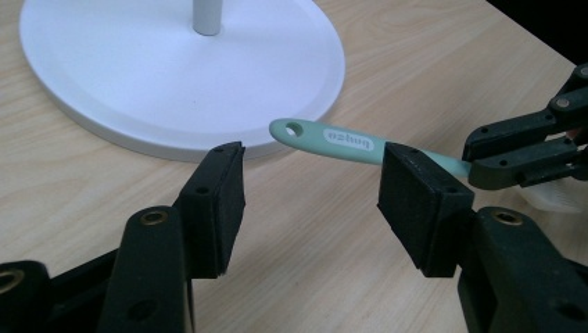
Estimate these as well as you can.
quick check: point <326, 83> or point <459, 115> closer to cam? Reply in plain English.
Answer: Point <326, 83> is closest.
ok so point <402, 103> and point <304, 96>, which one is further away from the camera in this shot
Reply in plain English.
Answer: Point <402, 103> is further away.
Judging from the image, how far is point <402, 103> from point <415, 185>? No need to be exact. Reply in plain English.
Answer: That's roughly 18 centimeters.
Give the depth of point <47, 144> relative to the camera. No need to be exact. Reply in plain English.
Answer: It's about 15 centimeters away.
